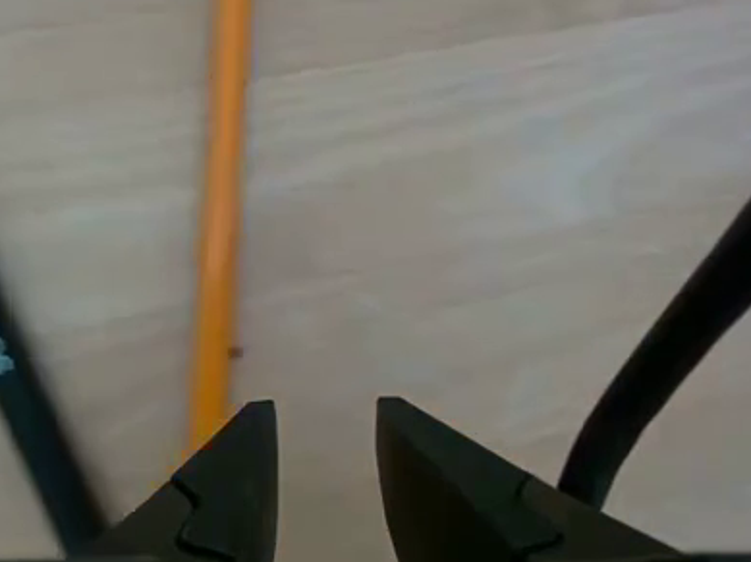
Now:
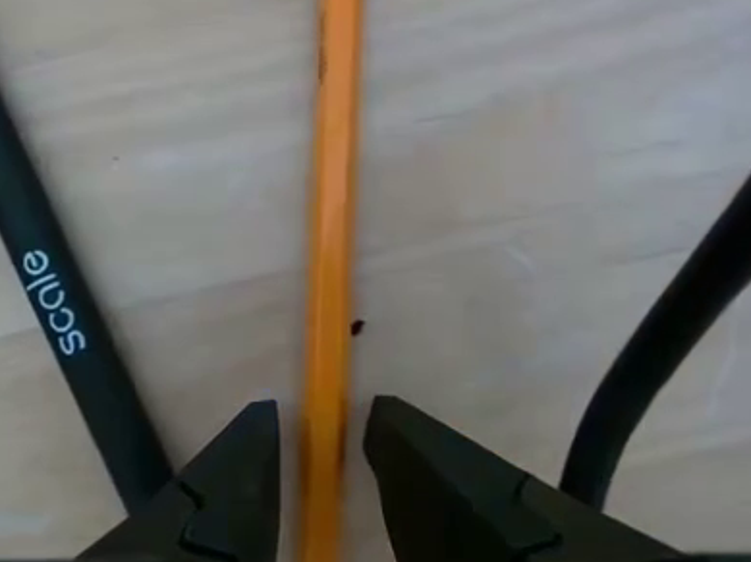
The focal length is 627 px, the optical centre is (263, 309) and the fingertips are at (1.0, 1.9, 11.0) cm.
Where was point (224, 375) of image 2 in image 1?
[123, 395]
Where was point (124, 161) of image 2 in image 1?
[39, 214]
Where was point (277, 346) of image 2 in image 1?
[167, 369]
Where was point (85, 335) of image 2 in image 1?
[12, 358]
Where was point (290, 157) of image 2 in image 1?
[179, 215]
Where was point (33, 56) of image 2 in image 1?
out of view
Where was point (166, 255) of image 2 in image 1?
[75, 294]
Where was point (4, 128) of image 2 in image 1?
out of view
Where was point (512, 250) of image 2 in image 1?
[361, 293]
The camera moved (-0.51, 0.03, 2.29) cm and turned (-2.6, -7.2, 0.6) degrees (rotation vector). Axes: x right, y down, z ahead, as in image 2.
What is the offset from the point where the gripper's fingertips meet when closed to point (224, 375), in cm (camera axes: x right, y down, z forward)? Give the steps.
Same point in image 1: (123, 395)
Lens distortion: small
Corrected for the turn = (123, 395) rotated by (2.6, 7.2, -0.6) degrees = (205, 366)
Shift in x = 205 - 224 = -19 px
Pixels from centre = 205 - 263 = -58 px
Depth = (focal length × move right - pixels from centre × move ahead) / shift = (627 × (-0.51) - (-58) × 2.29) / (-19) = (-319.77 - (-132.82)) / (-19) = -186.95 / (-19) = 9.8 cm
Right of the camera = (x - centre x) × depth / focal length = (224 - 263) × 9.8 / 627 = -0.6 cm
Down from the camera = (y - centre y) × depth / focal length = (375 - 309) × 9.8 / 627 = 1.0 cm
Offset = (right, down, depth) - fingertips = (-0.6, 1.0, 9.8) - (1.0, 1.9, 11.0) = (-1.6, -0.9, -1.2) cm
Is that point where the fingertips would close? maybe
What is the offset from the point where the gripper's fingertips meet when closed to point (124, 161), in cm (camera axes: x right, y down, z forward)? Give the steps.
Same point in image 1: (39, 214)
Lens distortion: small
Corrected for the turn = (39, 214) rotated by (2.6, 7.2, -0.6) degrees = (122, 190)
Shift in y = 190 - 161 = 29 px
Pixels from centre = 190 - 309 = -119 px
Depth = (focal length × move down - pixels from centre × move ahead) / shift = (627 × 0.03 - (-119) × 2.29) / 29 = (18.81 - (-272.51)) / 29 = 291.32 / 29 = 10.0 cm
Right of the camera = (x - centre x) × depth / focal length = (124 - 263) × 10.0 / 627 = -2.2 cm
Down from the camera = (y - centre y) × depth / focal length = (161 - 309) × 10.0 / 627 = -2.4 cm
Offset = (right, down, depth) - fingertips = (-2.2, -2.4, 10.0) - (1.0, 1.9, 11.0) = (-3.2, -4.3, -1.0) cm
Is that point where the fingertips would close? no
